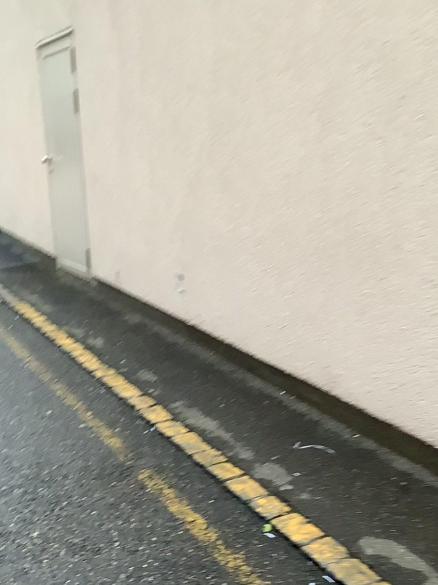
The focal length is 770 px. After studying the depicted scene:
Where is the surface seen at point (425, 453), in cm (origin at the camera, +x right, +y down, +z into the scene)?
(86, 67, 316)

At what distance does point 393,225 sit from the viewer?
317 centimetres

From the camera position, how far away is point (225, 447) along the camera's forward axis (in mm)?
3458

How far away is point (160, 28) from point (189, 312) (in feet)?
5.93

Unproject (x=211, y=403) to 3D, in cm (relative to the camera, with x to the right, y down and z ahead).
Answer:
(-4, 58, 399)

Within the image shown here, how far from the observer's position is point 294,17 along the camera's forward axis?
11.9 ft

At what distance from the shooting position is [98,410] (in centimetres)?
400

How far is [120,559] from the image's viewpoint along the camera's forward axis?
102 inches

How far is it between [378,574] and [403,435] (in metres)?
0.92

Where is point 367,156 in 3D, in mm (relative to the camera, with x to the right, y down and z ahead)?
(621, -567, 3270)

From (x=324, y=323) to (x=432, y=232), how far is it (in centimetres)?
88

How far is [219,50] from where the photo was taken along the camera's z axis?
14.3 feet

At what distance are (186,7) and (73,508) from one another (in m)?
3.07

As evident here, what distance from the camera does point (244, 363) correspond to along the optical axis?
14.8ft

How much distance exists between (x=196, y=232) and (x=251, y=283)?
28.0 inches

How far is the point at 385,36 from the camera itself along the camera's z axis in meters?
3.10

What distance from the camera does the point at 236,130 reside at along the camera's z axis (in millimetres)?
4255
